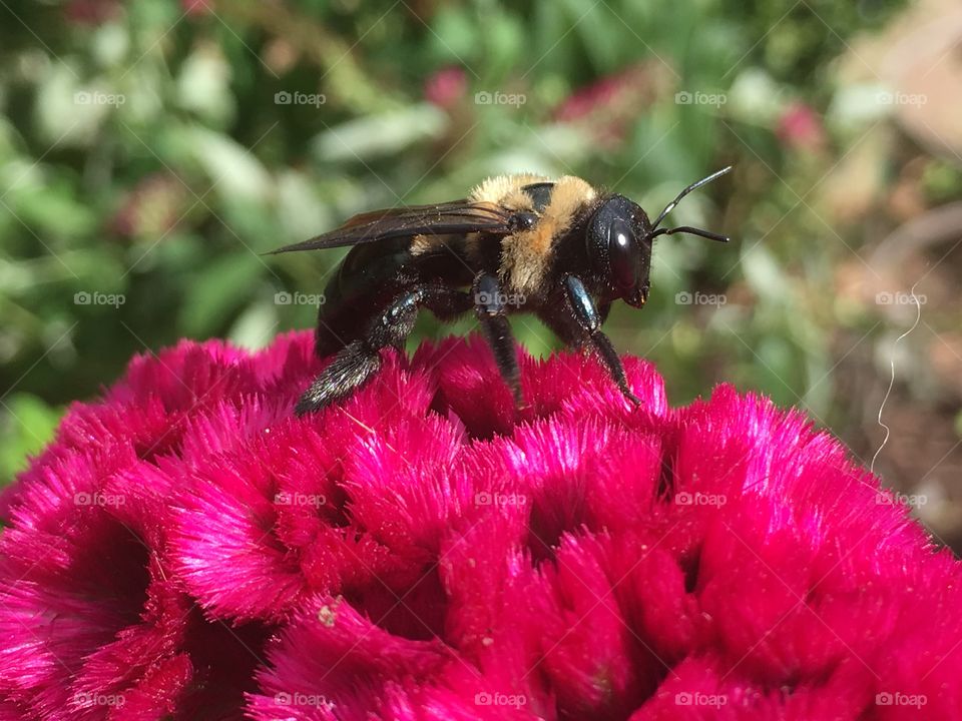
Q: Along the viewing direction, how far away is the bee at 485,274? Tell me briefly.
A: It's about 8.4 cm away.
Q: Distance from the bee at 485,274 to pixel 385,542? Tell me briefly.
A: approx 2.3 cm
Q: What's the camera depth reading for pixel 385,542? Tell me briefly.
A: 6.5 cm from the camera.
